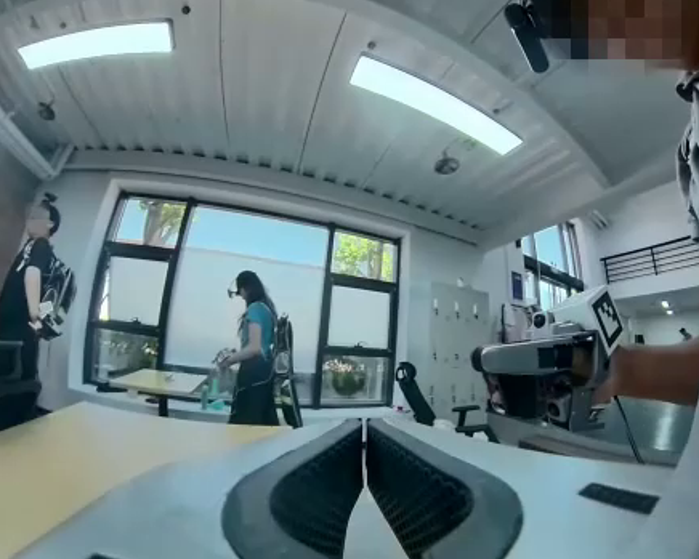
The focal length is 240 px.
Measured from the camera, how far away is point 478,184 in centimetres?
237.0

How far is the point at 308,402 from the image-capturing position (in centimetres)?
248.8

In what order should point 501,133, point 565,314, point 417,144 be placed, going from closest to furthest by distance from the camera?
1. point 565,314
2. point 501,133
3. point 417,144

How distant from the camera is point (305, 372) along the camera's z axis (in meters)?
2.556

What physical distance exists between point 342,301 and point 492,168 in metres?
2.163

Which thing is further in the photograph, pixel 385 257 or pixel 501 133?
pixel 385 257

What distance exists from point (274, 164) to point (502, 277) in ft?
11.445

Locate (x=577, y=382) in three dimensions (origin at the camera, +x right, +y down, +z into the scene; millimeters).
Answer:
(226, 97, 170)

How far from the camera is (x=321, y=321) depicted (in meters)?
2.713

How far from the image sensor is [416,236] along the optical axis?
3011 millimetres

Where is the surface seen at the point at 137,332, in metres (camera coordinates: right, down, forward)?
(-2.264, 0.511, 2.074)

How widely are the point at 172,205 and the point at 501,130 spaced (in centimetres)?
321.3

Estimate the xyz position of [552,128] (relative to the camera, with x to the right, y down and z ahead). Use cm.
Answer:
(142.8, -112.4, 128.6)

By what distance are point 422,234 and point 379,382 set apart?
6.432ft

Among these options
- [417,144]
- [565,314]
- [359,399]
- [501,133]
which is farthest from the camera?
[359,399]

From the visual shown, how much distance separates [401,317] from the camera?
2.880m

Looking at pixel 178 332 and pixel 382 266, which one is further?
pixel 382 266

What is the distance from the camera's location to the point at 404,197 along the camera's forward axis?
282.1 cm

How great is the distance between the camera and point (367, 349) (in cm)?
281.1

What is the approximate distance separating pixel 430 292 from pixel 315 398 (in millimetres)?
1713

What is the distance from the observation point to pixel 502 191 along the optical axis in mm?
2376

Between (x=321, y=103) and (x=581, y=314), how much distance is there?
6.845 feet
